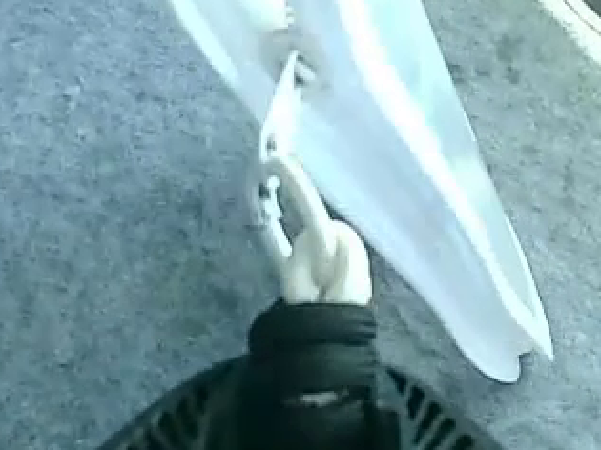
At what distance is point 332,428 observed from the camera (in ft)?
0.385

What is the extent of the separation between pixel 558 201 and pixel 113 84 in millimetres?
183

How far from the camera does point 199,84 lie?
1.108ft

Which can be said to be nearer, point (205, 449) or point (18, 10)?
point (205, 449)

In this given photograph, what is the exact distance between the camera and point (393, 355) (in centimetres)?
28.2

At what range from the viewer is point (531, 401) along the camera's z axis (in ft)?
0.938

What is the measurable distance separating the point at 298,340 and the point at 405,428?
0.021 meters

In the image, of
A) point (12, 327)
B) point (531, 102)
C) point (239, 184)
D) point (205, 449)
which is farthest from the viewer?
point (531, 102)

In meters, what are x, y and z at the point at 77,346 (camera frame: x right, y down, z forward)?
(-0.066, 0.036, 0.260)

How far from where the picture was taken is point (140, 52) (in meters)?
0.340

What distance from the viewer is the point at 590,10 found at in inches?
17.50

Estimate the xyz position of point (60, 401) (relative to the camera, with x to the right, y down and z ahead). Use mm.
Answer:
(-67, 50, 248)

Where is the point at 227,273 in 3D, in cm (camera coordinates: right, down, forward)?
(-2.4, 1.6, 28.7)

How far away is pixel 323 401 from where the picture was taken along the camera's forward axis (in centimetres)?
11.9

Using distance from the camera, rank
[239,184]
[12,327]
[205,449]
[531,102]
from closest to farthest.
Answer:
[205,449]
[12,327]
[239,184]
[531,102]

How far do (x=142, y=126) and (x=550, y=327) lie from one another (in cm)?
16.5

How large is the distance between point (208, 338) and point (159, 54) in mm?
128

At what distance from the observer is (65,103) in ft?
1.033

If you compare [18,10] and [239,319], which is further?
[18,10]

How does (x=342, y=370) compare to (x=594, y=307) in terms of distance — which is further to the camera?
(x=594, y=307)

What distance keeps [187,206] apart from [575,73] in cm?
21.3

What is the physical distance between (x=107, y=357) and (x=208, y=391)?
0.146 metres

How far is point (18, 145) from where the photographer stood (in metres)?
0.299
